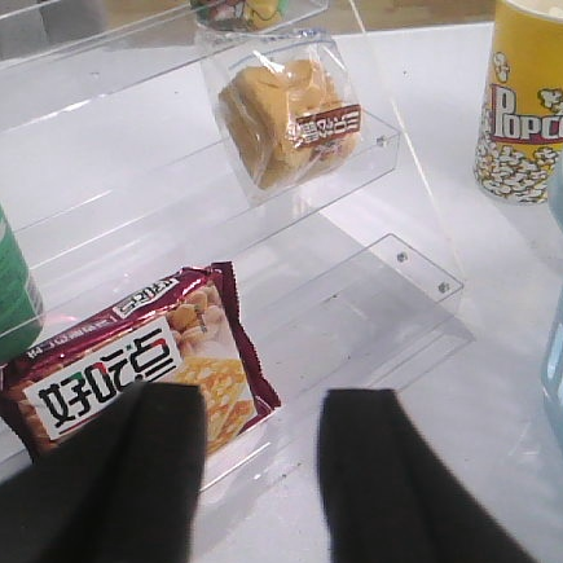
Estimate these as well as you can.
The real-world width of the biscuit packet at pixel <286, 109> is close to 91 mm.
The distance from the camera to the yellow popcorn cup at pixel <562, 55> comes out to 468 mm.
